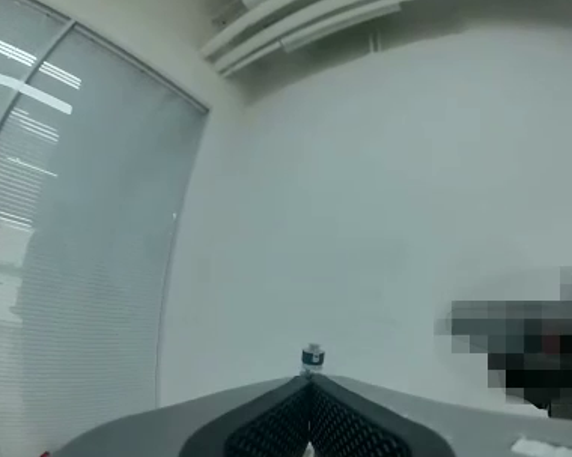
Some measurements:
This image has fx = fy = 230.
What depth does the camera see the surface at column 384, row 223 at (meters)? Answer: approx. 0.882 meters
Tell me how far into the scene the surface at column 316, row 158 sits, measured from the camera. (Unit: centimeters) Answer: approx. 121.7 centimeters
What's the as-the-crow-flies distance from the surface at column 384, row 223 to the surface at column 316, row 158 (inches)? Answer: approx. 21.4 inches
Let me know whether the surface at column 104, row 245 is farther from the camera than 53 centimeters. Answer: yes
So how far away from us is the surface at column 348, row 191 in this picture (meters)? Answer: approx. 1.033 meters
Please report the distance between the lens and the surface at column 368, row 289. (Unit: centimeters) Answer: approx. 83.5 centimeters
